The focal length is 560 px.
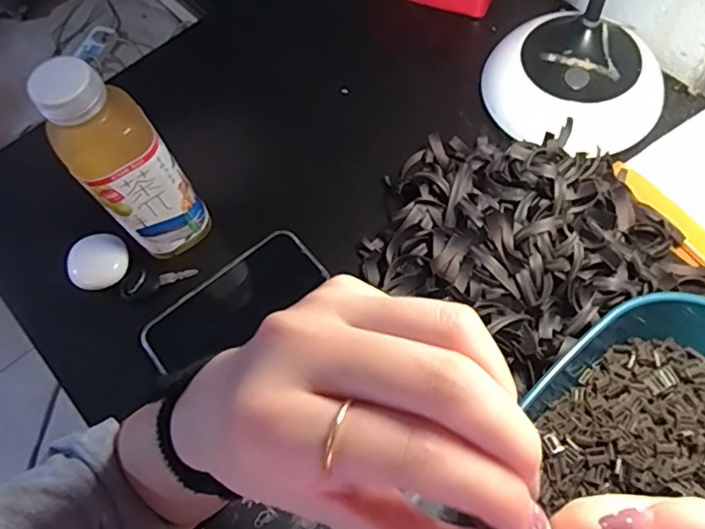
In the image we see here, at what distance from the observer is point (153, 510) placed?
0.312 meters

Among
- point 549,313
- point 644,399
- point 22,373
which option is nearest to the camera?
point 644,399

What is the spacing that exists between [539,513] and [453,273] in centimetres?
30.0

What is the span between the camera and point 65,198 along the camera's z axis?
1.851 feet

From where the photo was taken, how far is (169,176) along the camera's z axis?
0.429 m

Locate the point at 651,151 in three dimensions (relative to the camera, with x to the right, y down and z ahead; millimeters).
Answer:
(268, -101, 490)

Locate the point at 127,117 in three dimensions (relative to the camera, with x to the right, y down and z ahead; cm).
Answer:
(-15.0, -9.8, 38.6)

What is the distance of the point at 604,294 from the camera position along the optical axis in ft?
1.304

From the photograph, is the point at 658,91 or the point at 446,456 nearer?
the point at 446,456

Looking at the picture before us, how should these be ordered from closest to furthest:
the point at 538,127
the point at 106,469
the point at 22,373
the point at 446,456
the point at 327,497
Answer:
the point at 446,456 → the point at 327,497 → the point at 106,469 → the point at 538,127 → the point at 22,373

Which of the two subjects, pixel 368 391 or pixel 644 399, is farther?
pixel 644 399

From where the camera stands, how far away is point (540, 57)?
0.501 meters

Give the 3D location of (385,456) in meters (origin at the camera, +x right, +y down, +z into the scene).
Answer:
(0.008, 0.045, 0.128)

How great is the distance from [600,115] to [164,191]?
1.201 ft

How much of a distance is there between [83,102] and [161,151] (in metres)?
0.063

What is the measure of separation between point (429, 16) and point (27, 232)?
1.522 feet

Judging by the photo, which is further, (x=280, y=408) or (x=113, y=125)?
(x=113, y=125)

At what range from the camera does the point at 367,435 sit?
0.429 feet

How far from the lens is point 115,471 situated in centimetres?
31.5

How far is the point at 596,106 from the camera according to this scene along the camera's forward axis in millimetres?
474

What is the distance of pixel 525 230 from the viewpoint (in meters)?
0.411

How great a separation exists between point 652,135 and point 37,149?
1.907ft

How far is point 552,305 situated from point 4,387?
1.288 metres
